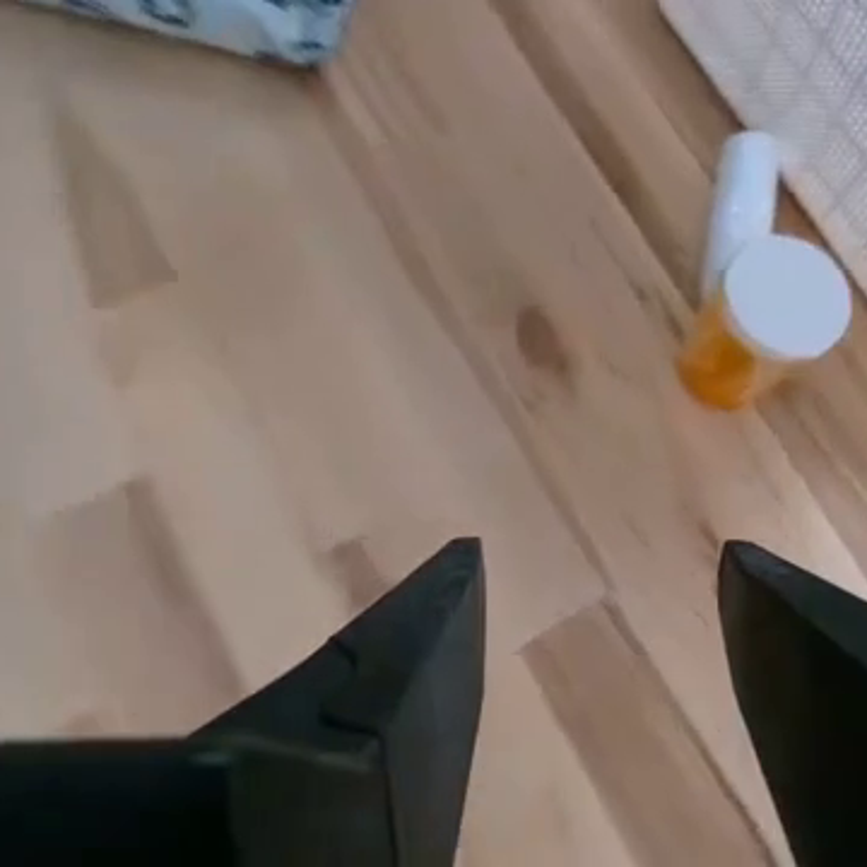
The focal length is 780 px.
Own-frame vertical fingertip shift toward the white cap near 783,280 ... Up
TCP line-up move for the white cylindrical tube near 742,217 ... 7.4cm to the right, then 2.7cm up
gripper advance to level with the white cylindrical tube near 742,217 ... 24.1cm
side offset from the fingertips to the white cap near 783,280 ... 7.3cm to the right
